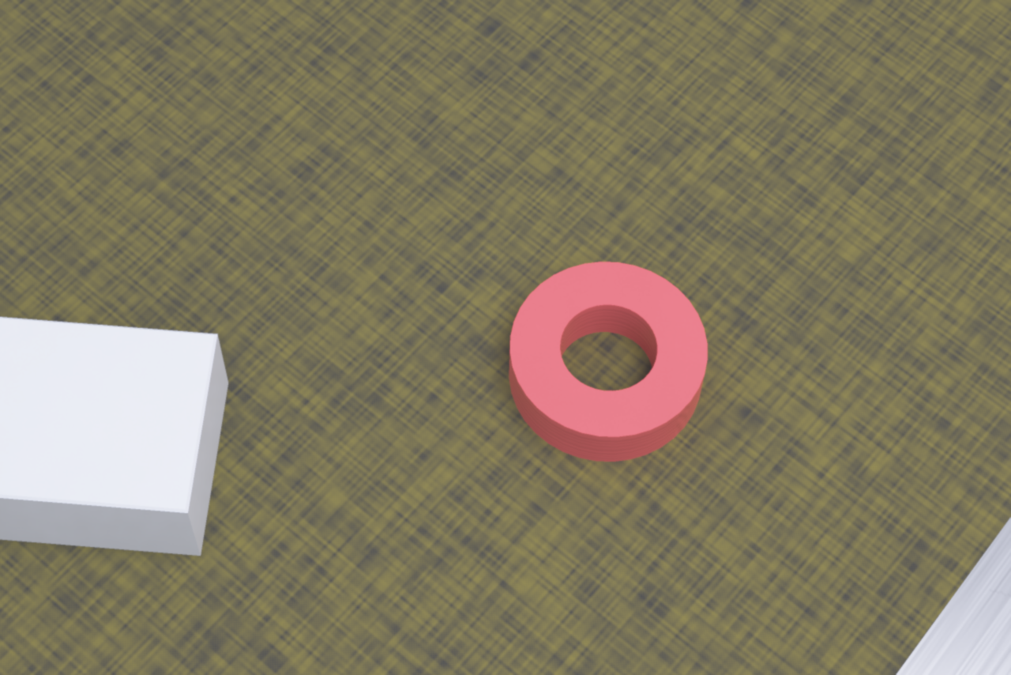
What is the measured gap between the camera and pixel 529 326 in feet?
2.23

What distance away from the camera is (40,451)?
0.64 meters

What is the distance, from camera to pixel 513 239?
28.21 inches

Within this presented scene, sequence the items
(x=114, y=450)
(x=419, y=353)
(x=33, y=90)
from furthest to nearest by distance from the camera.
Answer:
(x=33, y=90)
(x=419, y=353)
(x=114, y=450)

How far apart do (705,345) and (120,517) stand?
196 millimetres

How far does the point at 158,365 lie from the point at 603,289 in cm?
14.8

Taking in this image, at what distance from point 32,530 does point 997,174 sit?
1.163 ft

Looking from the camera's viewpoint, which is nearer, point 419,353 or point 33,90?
point 419,353

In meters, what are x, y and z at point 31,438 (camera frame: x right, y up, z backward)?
(-0.146, -0.031, -0.638)

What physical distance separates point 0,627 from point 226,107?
20.5cm

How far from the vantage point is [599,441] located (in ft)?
2.18

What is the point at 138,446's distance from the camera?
637mm

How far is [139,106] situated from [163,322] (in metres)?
0.09

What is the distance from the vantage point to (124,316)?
699mm

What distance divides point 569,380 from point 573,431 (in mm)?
18

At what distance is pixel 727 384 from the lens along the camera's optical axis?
691 mm

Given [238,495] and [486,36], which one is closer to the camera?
[238,495]

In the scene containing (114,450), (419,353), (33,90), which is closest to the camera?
(114,450)

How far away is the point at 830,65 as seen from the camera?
753 millimetres

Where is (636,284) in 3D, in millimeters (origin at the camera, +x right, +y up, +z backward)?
(44, 18, -687)

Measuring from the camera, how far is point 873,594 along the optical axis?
0.66 metres

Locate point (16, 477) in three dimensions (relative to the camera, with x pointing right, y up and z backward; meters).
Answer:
(-0.150, -0.043, -0.632)
